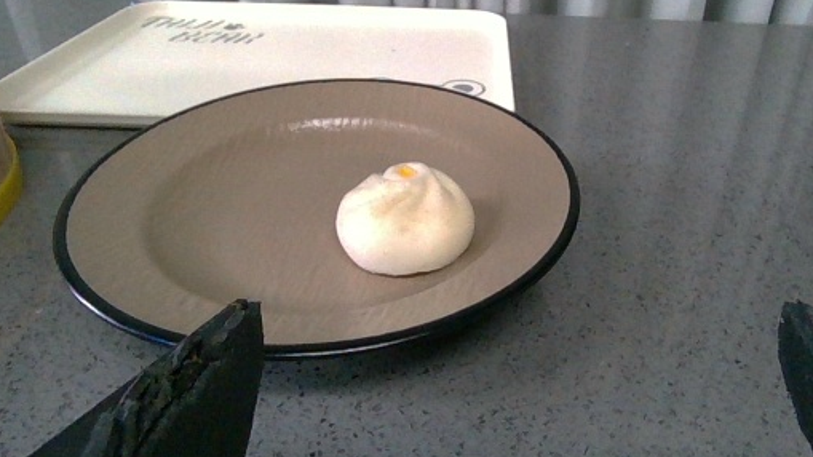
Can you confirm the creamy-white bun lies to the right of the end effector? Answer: no
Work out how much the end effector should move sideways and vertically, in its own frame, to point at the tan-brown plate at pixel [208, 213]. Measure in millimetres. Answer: left 127, down 97
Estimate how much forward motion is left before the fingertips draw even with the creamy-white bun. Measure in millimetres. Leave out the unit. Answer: 136
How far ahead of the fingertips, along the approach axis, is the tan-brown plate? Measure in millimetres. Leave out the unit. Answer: 177
